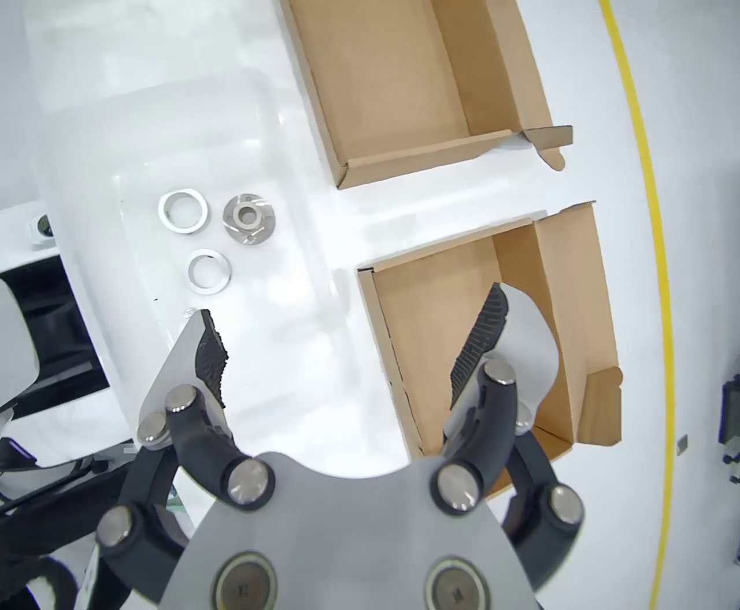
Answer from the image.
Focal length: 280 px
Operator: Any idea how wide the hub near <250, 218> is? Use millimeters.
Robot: About 58 millimeters, judging by the image.
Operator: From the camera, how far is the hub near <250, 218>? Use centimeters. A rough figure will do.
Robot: Maybe 30 centimeters.
